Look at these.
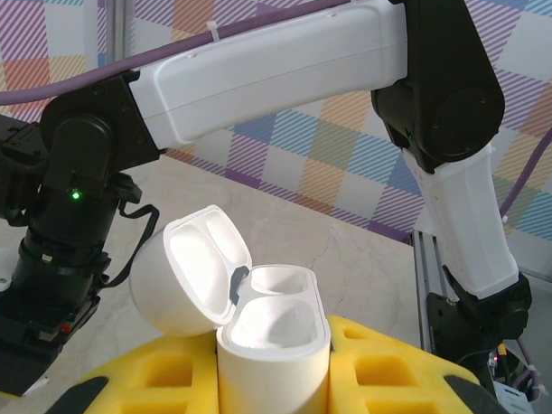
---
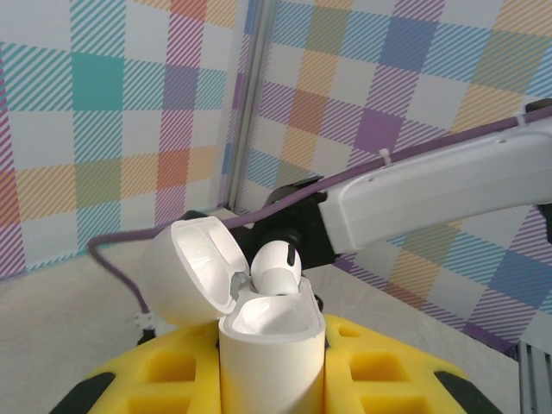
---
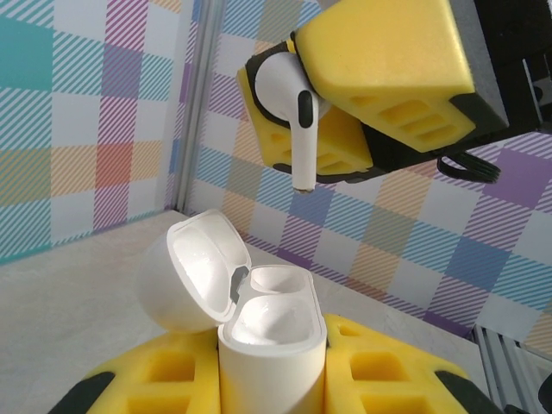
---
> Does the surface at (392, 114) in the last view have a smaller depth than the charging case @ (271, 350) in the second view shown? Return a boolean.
false
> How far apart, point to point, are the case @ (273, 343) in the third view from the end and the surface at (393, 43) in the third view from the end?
roughly 0.220m
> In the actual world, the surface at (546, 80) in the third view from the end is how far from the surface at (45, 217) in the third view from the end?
roughly 0.739m
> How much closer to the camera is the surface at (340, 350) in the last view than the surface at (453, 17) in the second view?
0.530m
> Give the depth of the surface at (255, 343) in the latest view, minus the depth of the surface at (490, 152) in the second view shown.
-0.168m
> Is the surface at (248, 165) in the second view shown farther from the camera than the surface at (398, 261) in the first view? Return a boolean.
true
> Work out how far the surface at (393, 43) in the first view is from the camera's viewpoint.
roughly 0.226m
